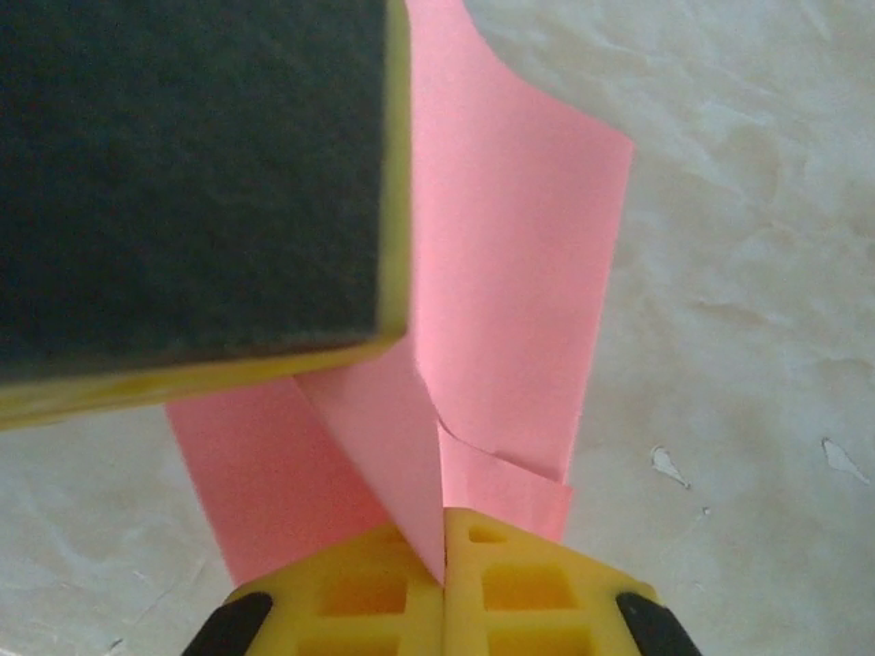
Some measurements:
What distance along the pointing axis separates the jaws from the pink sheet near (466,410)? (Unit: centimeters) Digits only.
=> 3.4
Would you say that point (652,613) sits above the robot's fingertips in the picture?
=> no
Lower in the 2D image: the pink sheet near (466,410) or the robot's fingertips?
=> the robot's fingertips
